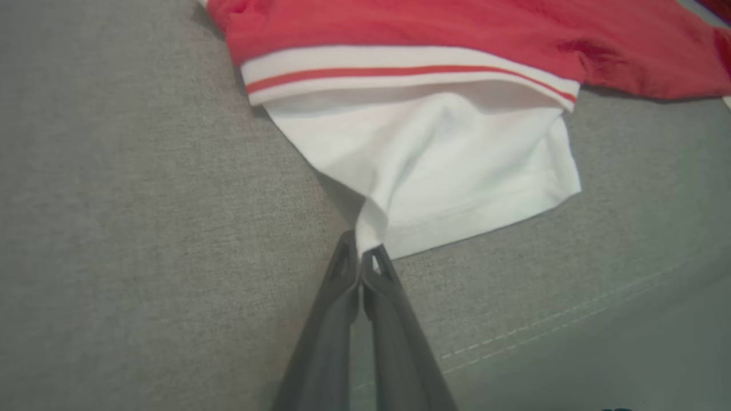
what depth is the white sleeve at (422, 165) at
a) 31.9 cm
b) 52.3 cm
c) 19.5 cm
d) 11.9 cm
d)
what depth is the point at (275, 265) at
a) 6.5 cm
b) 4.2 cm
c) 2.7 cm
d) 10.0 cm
d)
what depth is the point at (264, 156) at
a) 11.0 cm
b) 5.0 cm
a)
